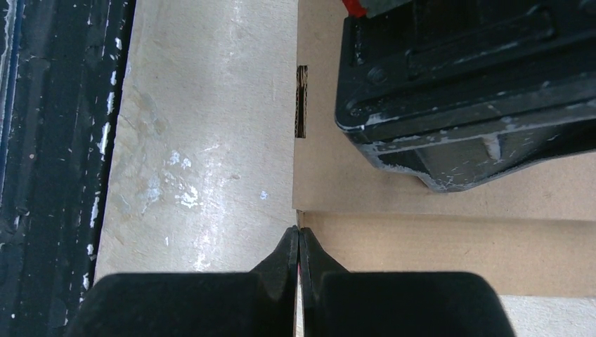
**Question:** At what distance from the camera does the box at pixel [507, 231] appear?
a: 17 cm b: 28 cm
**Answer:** a

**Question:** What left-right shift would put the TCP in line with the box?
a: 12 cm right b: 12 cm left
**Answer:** a

